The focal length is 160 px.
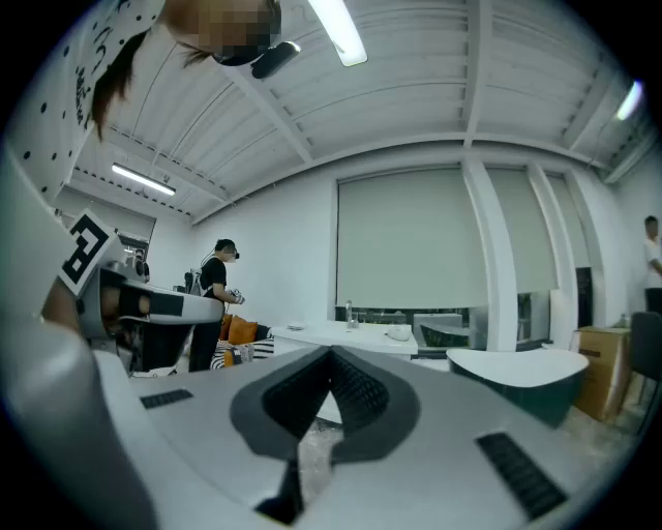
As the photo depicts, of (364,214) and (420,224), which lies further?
(364,214)

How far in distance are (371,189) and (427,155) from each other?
77.5cm

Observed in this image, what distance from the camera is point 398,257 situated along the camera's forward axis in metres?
1.505

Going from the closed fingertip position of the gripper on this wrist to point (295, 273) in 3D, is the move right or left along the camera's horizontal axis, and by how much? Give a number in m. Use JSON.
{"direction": "left", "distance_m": 0.417}

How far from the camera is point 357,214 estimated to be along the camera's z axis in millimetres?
1763

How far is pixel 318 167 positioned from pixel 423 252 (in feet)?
5.611

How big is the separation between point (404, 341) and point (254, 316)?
1.759 metres

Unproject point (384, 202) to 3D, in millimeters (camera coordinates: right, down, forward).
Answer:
(582, -729, 1664)

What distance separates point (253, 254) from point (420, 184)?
2305 mm

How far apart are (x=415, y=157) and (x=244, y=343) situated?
2820mm

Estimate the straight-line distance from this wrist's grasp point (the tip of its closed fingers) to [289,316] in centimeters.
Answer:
169.3

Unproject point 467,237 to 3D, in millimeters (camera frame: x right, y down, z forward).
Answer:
(1338, -288, 1271)

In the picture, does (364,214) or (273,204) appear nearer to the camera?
(364,214)

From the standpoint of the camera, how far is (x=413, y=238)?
4.858ft

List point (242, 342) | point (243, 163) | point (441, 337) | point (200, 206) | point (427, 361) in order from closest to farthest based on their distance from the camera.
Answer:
point (427, 361)
point (242, 342)
point (441, 337)
point (243, 163)
point (200, 206)

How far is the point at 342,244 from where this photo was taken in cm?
176.2

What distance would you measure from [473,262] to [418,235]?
2.008 ft

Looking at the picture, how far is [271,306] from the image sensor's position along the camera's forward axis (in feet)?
5.808

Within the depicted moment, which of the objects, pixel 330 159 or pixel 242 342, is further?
pixel 330 159

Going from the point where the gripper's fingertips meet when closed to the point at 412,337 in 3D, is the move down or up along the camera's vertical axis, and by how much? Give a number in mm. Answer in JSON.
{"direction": "down", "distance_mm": 427}

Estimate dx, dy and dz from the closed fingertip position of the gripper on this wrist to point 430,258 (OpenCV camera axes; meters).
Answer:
(0.962, -0.132, 1.279)

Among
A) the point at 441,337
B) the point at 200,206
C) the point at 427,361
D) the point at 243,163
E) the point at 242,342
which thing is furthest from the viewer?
the point at 200,206

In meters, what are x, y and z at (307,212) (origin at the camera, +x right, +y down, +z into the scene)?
(-0.308, -0.648, 1.820)

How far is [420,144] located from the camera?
4.661ft

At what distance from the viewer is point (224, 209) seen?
2.687 metres

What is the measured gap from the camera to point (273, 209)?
2076 millimetres

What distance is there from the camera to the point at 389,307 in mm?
1453
